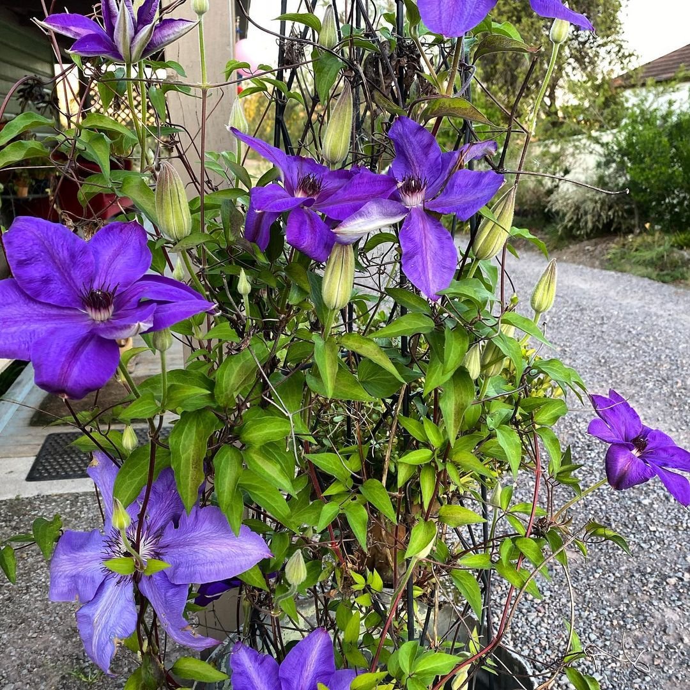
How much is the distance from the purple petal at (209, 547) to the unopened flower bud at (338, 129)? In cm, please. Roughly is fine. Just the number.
29
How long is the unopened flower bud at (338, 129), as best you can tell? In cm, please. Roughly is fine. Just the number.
5
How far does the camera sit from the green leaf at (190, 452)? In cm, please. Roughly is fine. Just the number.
56
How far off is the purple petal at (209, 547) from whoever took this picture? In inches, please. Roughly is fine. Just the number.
24
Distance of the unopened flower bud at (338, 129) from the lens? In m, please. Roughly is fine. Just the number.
0.59
